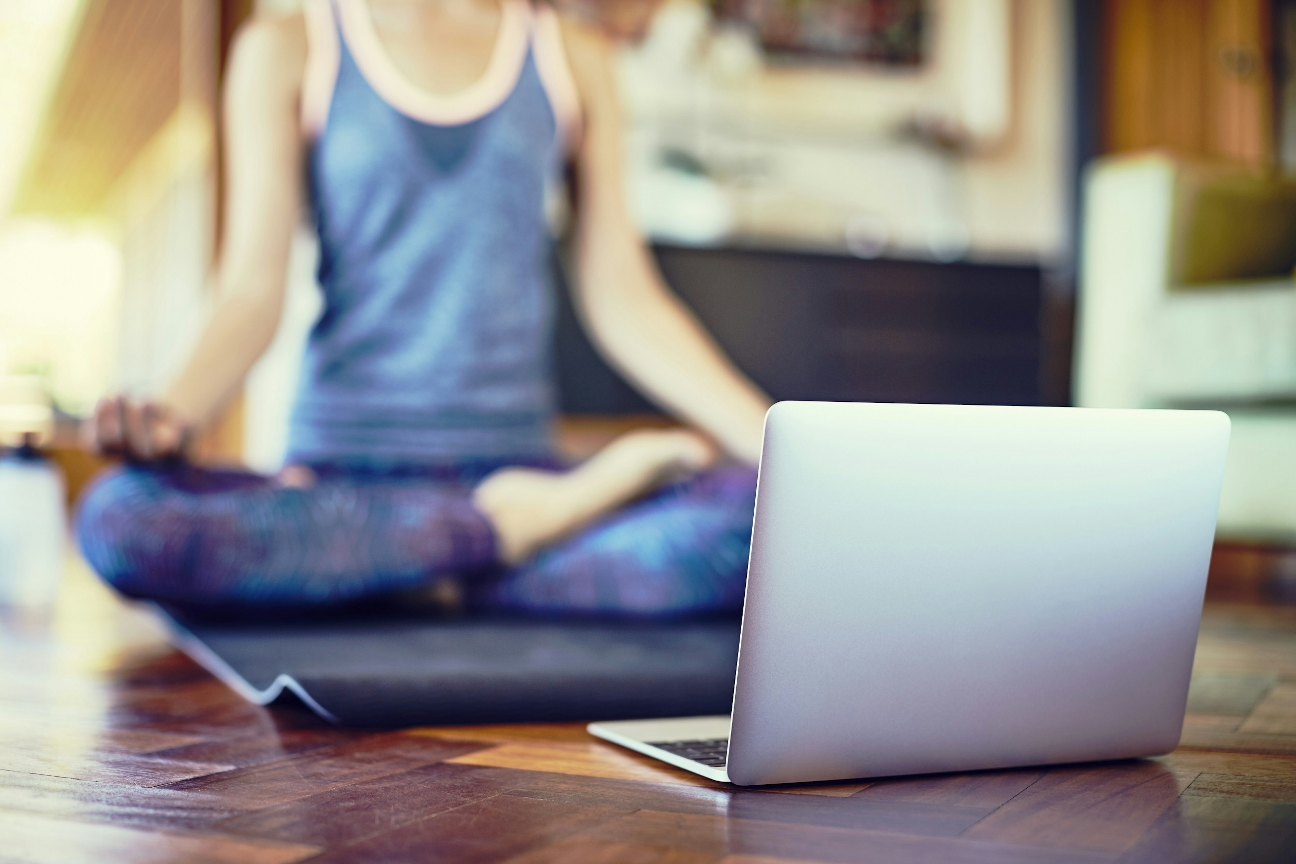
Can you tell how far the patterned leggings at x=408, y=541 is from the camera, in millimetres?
Somewhere near 1969 mm.
